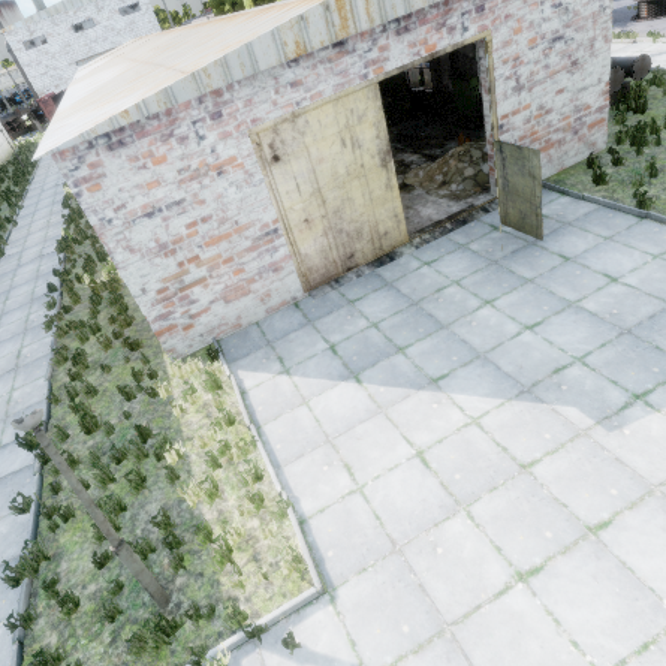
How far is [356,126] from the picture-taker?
31.7 feet

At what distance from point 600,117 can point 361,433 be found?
35.0 feet

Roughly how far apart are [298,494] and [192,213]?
551 centimetres

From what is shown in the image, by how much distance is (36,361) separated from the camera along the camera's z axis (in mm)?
12102

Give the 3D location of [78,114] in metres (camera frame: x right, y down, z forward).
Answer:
(-5.68, -4.87, 9.73)

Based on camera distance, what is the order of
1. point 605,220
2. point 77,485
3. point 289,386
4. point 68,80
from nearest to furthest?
point 77,485, point 289,386, point 605,220, point 68,80

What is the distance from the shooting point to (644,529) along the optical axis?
6.06 m

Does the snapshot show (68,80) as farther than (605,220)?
Yes

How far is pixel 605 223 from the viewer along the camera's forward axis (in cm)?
1058

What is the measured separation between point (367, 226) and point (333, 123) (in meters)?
2.55

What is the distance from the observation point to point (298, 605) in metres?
6.16

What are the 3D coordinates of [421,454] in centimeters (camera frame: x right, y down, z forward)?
(125, 173, 743)

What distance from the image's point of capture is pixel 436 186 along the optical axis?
13.7 metres

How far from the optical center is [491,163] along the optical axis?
1194cm

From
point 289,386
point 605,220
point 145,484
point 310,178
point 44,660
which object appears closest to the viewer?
point 44,660

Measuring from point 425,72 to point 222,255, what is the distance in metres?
16.2

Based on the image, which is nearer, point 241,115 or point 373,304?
point 241,115

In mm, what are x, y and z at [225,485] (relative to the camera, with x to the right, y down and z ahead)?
(-1745, 2376, 7808)

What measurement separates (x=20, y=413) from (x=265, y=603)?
25.2 ft

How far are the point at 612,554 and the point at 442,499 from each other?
1895mm

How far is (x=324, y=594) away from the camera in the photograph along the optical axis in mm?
6278

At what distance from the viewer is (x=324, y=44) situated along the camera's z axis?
8313mm

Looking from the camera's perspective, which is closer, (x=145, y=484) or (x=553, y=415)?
(x=553, y=415)
